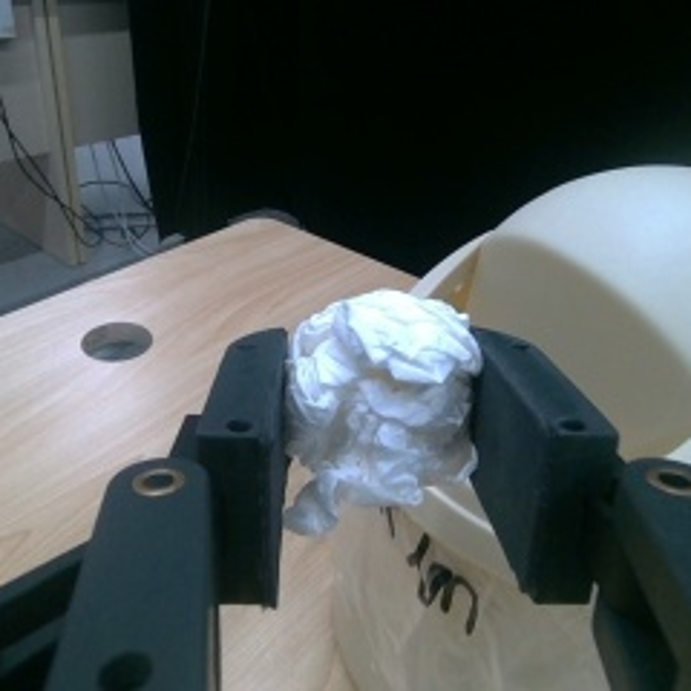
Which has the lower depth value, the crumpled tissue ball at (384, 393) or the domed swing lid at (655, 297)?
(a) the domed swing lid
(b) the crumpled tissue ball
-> (b) the crumpled tissue ball
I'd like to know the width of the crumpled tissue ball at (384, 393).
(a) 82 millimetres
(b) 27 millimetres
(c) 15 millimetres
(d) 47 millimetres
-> (b) 27 millimetres
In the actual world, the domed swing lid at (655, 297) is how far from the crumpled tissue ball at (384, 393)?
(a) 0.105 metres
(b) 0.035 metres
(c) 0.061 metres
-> (a) 0.105 metres
